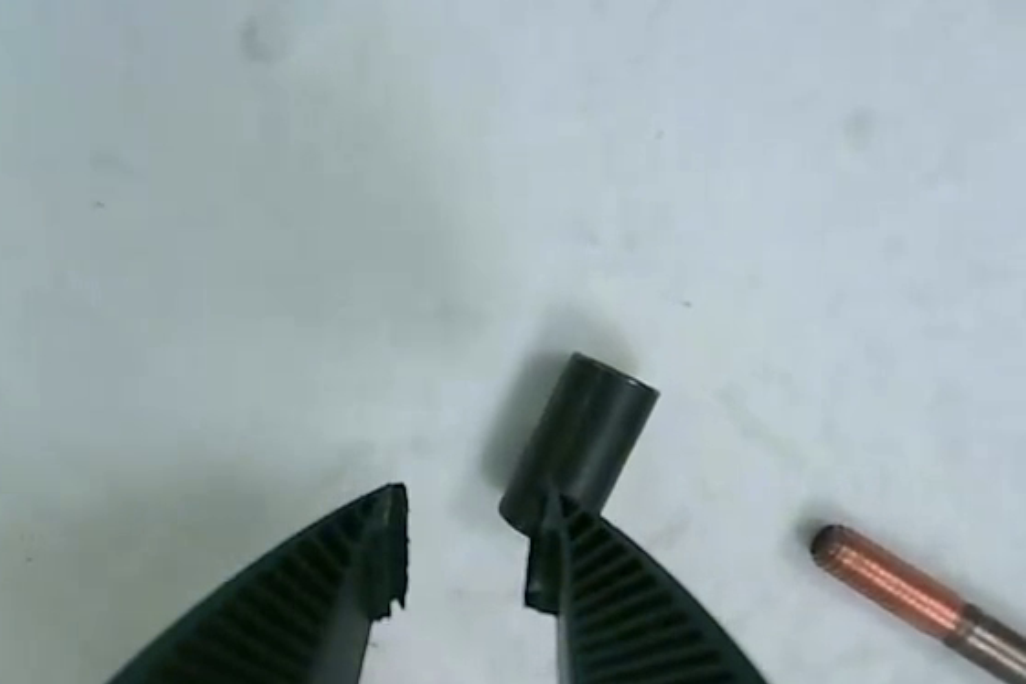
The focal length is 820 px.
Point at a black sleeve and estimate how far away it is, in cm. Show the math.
Location: (586, 438)
Edge pixels: (533, 432), (618, 475)
Apparent size = sqrt((618 - 533)**2 + (475 - 432)**2) = 95 px
Physical size ~ 1.8 cm
Distance = focal length * physical size / apparent size = 820 * 1.8 / 95 = 15.5 cm
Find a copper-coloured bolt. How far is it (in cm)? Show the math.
Location: (915, 593)
Edge pixels: (911, 626), (939, 581)
Apparent size = sqrt((939 - 911)**2 + (626 - 581)**2) = 53 px
Physical size ~ 1.0 cm
Distance = focal length * physical size / apparent size = 820 * 1.0 / 53 = 15.5 cm
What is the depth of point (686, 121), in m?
0.153
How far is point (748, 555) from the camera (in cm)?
16.6
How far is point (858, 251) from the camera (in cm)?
15.9
